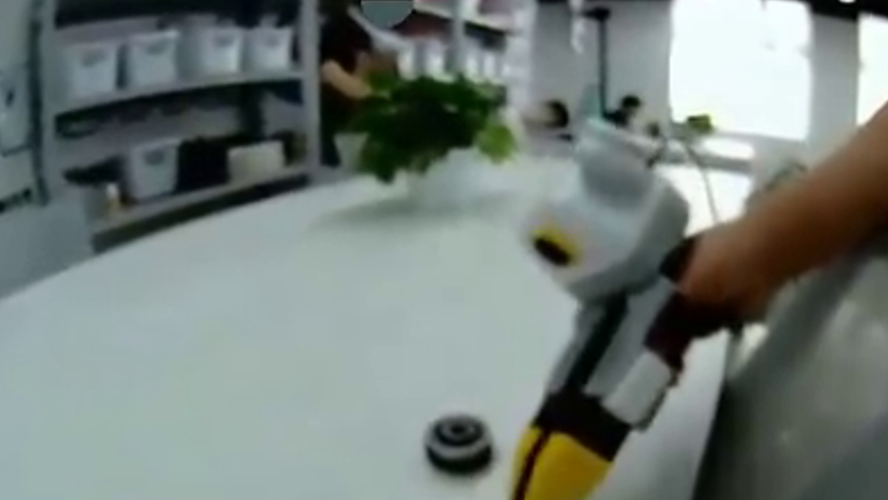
the wheel width (real) (centimeters) ... 4
the potted plant or the wheel nearer camera ... wheel
